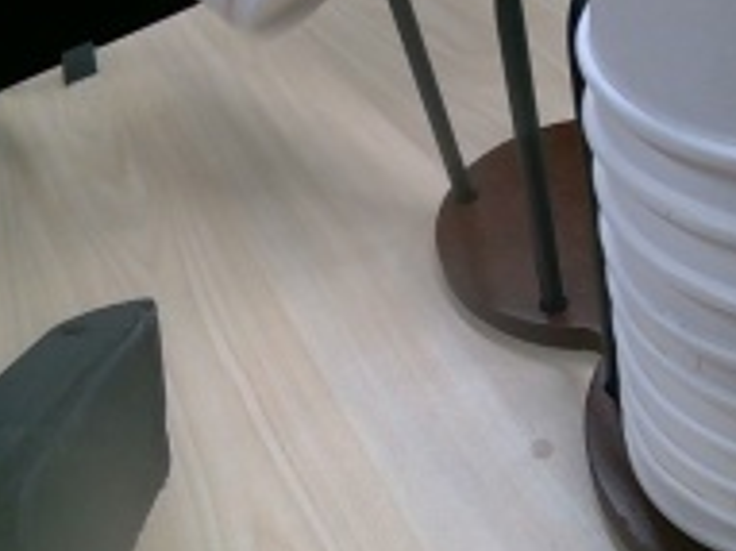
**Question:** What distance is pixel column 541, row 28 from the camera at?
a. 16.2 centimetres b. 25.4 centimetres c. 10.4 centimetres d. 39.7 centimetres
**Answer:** d

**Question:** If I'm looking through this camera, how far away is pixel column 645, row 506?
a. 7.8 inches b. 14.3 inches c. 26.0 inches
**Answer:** a

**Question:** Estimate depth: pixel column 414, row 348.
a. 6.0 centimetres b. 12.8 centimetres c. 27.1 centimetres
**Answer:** c

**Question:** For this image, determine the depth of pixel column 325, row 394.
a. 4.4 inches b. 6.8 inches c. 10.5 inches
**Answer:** c

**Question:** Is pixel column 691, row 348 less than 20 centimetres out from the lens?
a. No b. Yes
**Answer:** b

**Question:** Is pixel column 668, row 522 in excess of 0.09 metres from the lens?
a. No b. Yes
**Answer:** b

